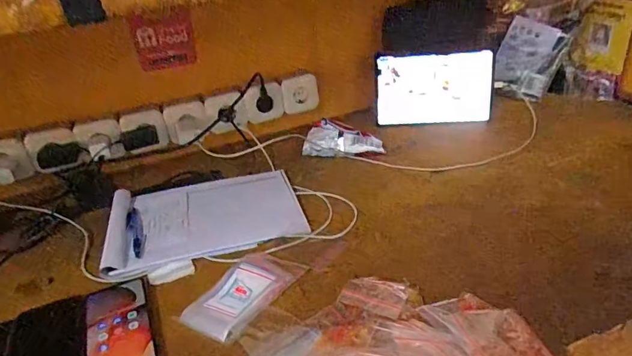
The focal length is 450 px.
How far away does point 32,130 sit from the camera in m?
0.84

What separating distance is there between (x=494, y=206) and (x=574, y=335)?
262 millimetres

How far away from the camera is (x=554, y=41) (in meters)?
1.01

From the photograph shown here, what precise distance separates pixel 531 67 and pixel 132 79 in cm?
96.2

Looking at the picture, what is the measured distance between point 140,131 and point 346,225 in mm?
464

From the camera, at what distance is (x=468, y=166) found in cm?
83.0

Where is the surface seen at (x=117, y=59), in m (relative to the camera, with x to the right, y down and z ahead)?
(-0.472, -0.281, 1.059)

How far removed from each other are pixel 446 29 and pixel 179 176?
2.295ft

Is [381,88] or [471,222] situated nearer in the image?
[471,222]

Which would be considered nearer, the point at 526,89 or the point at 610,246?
the point at 610,246

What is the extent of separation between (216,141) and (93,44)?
0.35 m

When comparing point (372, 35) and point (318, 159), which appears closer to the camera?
point (318, 159)

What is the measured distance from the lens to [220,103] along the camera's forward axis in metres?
0.93

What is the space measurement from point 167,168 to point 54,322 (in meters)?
0.35

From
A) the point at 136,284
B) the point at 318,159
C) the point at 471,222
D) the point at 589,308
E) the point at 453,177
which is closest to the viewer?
the point at 589,308

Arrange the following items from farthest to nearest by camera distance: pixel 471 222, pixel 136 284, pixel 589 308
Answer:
pixel 471 222 → pixel 136 284 → pixel 589 308

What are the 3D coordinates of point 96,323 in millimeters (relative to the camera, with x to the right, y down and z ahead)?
(-265, 176, 537)

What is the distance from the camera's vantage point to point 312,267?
0.61 metres

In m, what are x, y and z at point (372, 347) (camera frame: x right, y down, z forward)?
(0.058, 0.173, 0.454)

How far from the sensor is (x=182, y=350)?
498 mm

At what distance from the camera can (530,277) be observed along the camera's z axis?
1.881ft

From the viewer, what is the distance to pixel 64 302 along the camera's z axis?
1.960 feet

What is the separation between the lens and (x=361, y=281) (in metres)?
0.52
